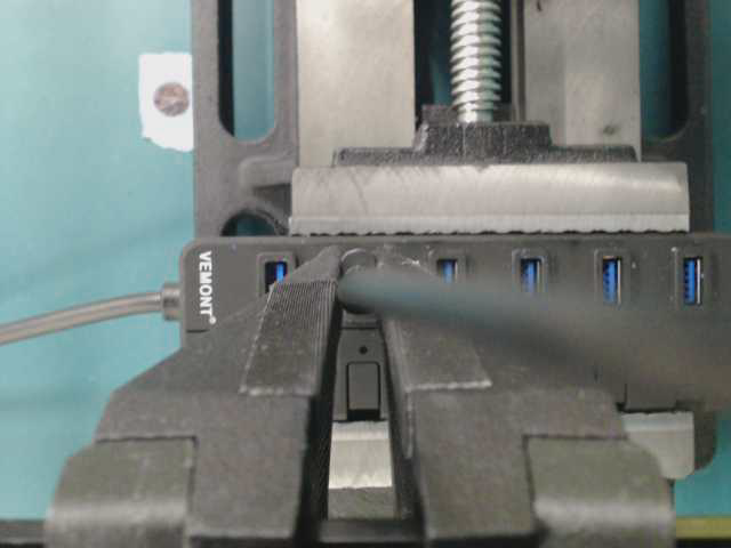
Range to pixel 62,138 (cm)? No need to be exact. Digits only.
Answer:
23
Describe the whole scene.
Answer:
A black USB hub with blue ports is clamped in a metal vise on a teal surface. Two dark gripper fingers reach in over the hub, with a blurry, cable-like object between them extending to the right. A grey cable leaves the hub on the left, and a small round copper-coloured item sits on a white patch near the vise.
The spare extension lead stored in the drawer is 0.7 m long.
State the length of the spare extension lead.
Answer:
0.7 m
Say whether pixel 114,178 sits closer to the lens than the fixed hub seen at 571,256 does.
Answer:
Nope.
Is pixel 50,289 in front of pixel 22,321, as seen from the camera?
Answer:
Nope.
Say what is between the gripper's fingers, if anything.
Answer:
A dark, round-ended, cable-like object
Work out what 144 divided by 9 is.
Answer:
144 divided by 9 is 16.
